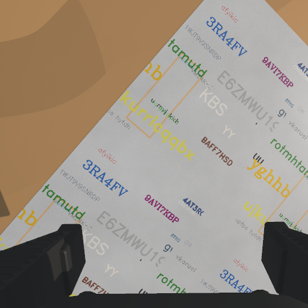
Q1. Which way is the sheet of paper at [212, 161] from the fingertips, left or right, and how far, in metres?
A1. 0.028 metres right

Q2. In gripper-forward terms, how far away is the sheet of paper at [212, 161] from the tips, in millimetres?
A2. about 97 millimetres

